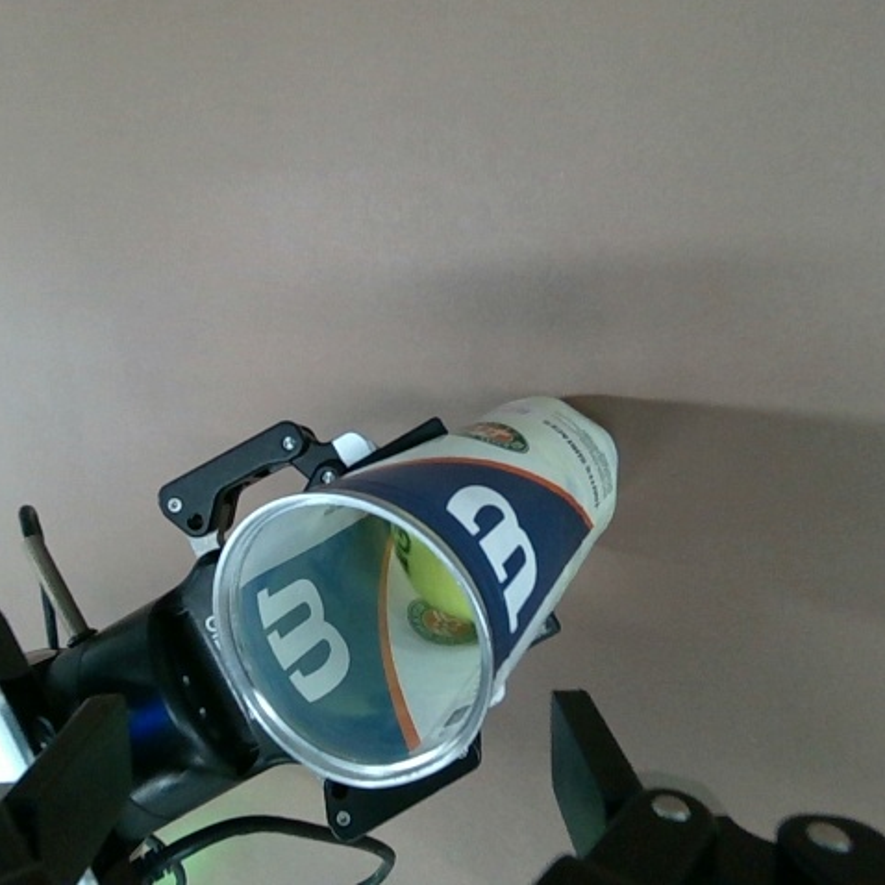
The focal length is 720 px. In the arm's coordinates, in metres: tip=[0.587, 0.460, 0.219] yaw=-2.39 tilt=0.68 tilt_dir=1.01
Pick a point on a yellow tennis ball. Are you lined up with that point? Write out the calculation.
Yellow tennis ball: pixel (430, 578)
Spot straight below the gripper: (601, 504)
Error right in the image ~ -0.022 m
Error up in the image ~ -0.003 m
Image right, in the arm's axes = (cos(yaw), sin(yaw)) = (cos(-2.39), sin(-2.39)) = (-0.731, -0.683)
Image up, in the arm's axes = (-sin(yaw), cos(yaw)) = (0.683, -0.731)
Move = error right * image right + error up * image up = -0.022 * (-0.731, -0.683) + (-0.003) * (0.683, -0.731) = (0.014, 0.017) m
Target = tip + move = (0.587, 0.460) + (0.014, 0.017) = (0.601, 0.477) m
Length of the move = sqrt(0.014**2 + 0.017**2) = 0.022 m
Lined up (within 0.02 m)? 0.022 >= 0.02, so no
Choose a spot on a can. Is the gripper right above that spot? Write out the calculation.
Can: pixel (386, 597)
Spot straight below the gripper: (601, 504)
Error right in the image ~ -0.031 m
Error up in the image ~ -0.007 m
Image right, in the arm's axes = (cos(yaw), sin(yaw)) = (cos(-2.39), sin(-2.39)) = (-0.731, -0.683)
Image up, in the arm's axes = (-sin(yaw), cos(yaw)) = (0.683, -0.731)
Move = error right * image right + error up * image up = -0.031 * (-0.731, -0.683) + (-0.007) * (0.683, -0.731) = (0.018, 0.026) m
Target = tip + move = (0.587, 0.460) + (0.018, 0.026) = (0.605, 0.486) m
Length of the move = sqrt(0.018**2 + 0.026**2) = 0.032 m
Lined up (within 0.02 m)? 0.032 >= 0.02, so no
